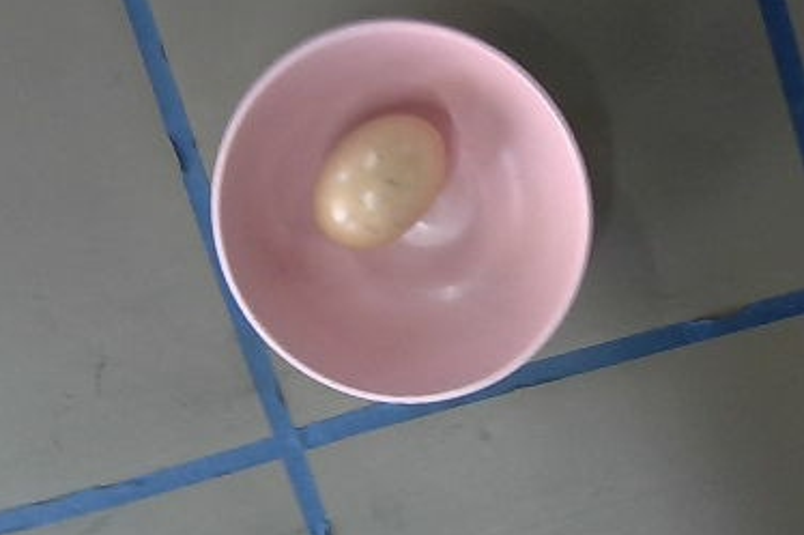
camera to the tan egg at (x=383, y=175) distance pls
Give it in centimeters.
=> about 37.9 centimeters
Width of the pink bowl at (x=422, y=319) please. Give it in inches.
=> about 5.3 inches
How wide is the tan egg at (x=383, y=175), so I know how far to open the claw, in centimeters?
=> about 4.1 centimeters
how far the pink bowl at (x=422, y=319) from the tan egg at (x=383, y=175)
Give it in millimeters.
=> about 58 millimeters
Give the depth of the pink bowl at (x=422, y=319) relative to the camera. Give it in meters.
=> about 0.387 meters
